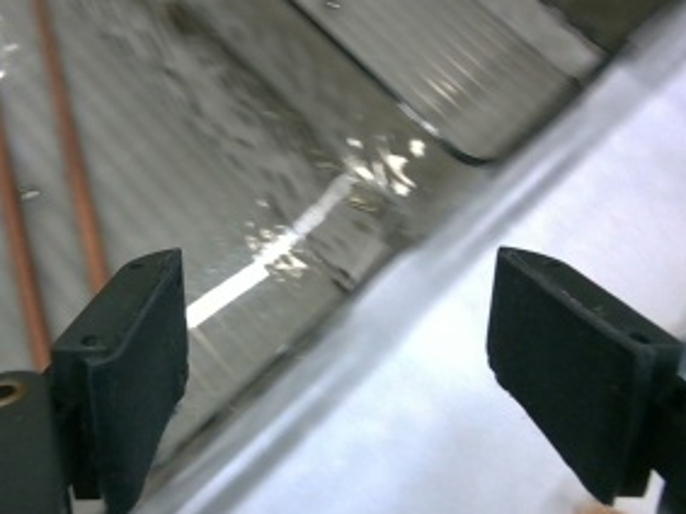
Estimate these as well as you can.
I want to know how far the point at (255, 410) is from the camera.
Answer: Its depth is about 20.1 cm.
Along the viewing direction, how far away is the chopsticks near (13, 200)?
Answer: 21.0 cm from the camera.
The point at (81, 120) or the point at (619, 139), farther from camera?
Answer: The point at (619, 139).
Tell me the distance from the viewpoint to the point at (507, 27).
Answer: I'd estimate 30.4 cm.
